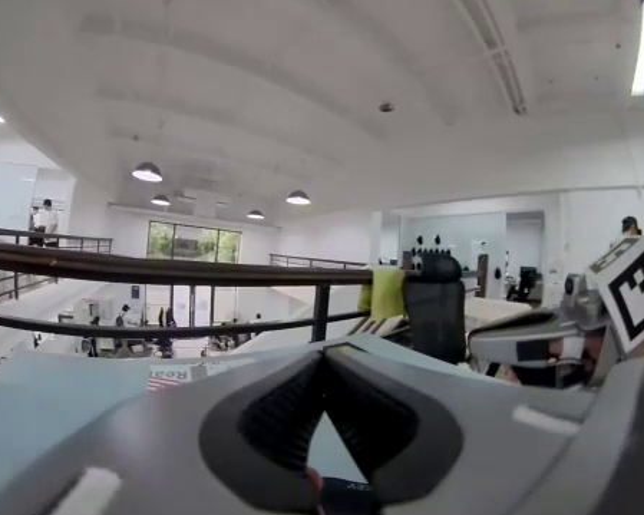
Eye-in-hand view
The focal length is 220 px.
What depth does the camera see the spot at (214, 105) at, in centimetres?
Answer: roughly 303.4cm
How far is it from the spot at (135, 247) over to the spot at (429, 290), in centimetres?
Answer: roughly 680.3cm
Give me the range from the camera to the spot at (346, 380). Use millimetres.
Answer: roughly 87mm
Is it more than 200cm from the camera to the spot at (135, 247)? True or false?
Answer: true
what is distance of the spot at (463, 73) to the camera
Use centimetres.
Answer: roughly 204.3cm
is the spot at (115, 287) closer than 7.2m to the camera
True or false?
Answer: true
